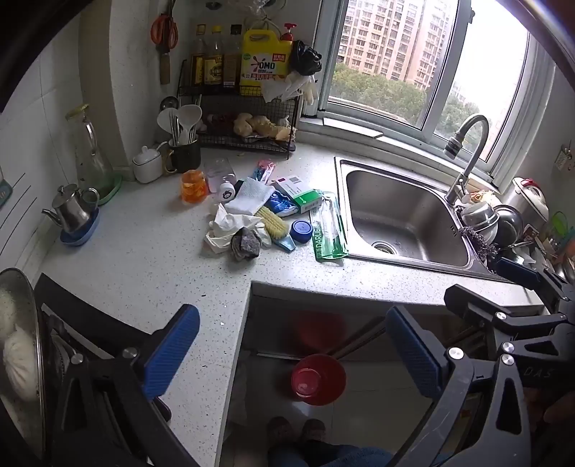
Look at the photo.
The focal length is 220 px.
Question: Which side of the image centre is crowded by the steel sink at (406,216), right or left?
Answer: right

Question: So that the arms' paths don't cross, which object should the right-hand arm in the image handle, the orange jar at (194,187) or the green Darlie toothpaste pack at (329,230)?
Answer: the green Darlie toothpaste pack

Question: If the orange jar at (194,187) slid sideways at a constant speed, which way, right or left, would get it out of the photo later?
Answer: right

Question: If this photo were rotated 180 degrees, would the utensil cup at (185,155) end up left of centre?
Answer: no

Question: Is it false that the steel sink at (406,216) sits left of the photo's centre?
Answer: yes

